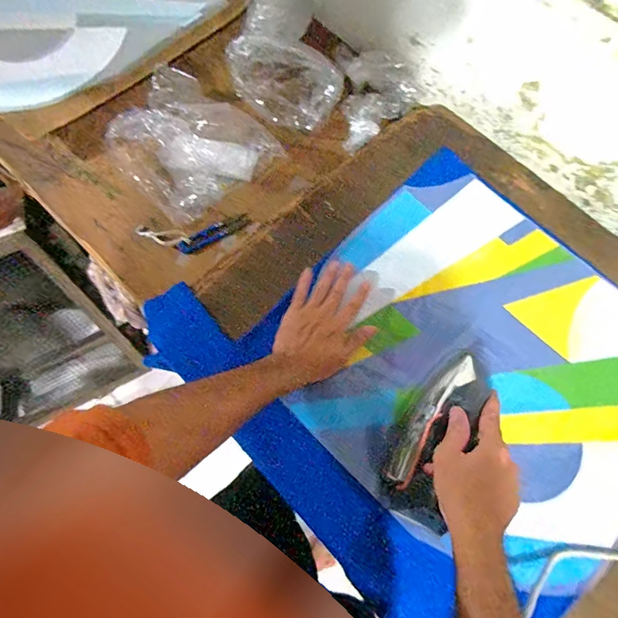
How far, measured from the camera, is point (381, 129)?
0.698 metres

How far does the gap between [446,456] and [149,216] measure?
0.547 m

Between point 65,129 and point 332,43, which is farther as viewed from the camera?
point 332,43

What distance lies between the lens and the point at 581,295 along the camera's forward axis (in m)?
0.618

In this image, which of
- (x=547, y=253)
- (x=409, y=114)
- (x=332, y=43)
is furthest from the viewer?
(x=332, y=43)

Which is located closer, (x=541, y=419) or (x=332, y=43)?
(x=541, y=419)

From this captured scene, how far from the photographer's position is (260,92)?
73.4cm

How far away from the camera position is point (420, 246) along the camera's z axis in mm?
632

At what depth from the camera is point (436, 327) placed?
0.593m

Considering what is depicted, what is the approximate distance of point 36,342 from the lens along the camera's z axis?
1304mm

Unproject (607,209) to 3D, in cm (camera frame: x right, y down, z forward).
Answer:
(46.8, -15.6, 65.1)

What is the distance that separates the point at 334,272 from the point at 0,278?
83.8 centimetres

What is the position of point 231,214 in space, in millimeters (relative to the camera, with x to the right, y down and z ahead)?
(-125, -151, 670)

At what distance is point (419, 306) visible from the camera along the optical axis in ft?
1.981

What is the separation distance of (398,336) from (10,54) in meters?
0.827

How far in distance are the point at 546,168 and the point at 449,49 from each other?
9.64 inches

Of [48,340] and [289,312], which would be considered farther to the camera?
[48,340]

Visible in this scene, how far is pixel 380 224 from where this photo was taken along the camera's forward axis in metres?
0.628

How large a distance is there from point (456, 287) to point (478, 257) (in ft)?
0.207

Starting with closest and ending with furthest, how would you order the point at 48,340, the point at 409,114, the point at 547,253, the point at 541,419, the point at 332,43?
the point at 541,419 < the point at 547,253 < the point at 409,114 < the point at 332,43 < the point at 48,340

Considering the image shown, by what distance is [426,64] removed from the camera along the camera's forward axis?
697mm

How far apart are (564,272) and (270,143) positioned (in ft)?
1.682

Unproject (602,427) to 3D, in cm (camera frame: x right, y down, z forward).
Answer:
(39.0, 15.7, 55.2)
